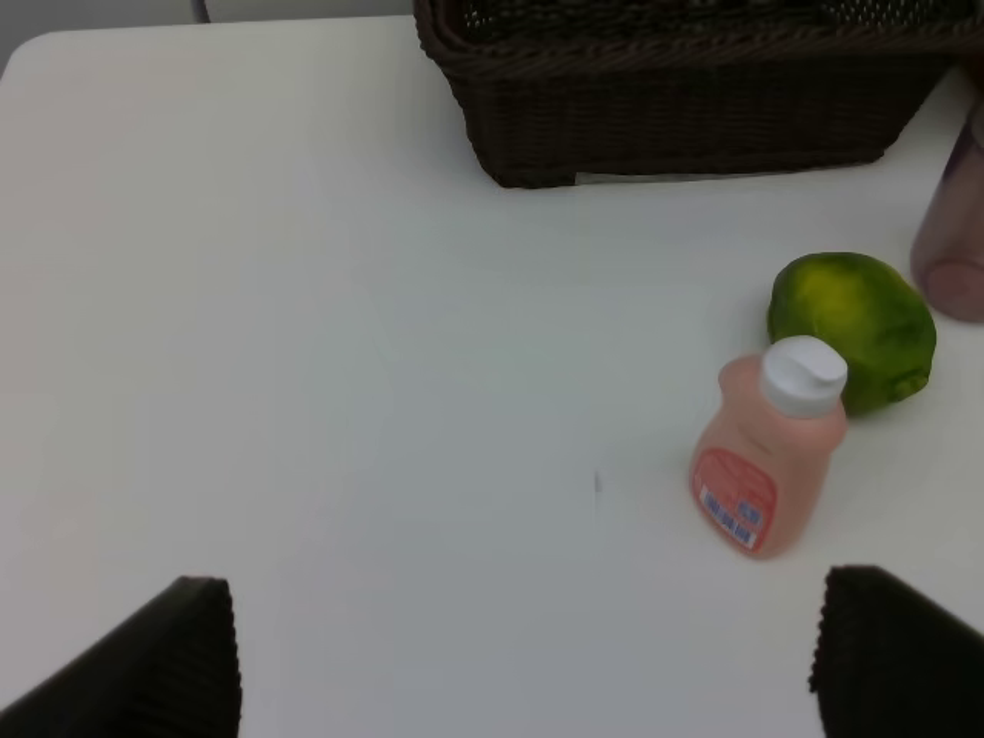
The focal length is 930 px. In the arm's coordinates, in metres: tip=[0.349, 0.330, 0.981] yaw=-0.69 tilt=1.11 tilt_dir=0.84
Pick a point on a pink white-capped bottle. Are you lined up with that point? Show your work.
Pink white-capped bottle: at (767, 463)
Where the gripper would land if lowered vertically: below the image
Error right in the image ≈ 0.109 m
Error up in the image ≈ 0.140 m
Image right, in the arm's axes = (cos(yaw), sin(yaw)) = (cos(-0.69), sin(-0.69)) = (0.771, -0.637)
Image up, in the arm's axes = (-sin(yaw), cos(yaw)) = (0.637, 0.771)
Move = error right × image right + error up × image up = 0.109 × (0.771, -0.637) + 0.140 × (0.637, 0.771) = (0.173, 0.039) m
New position = tip + move = (0.349, 0.330) + (0.173, 0.039) = (0.522, 0.369) m
Distance to move = √(0.173² + 0.039²) = 0.177 m
Lined up (within 0.02 m)? 0.177 ≥ 0.02, so no
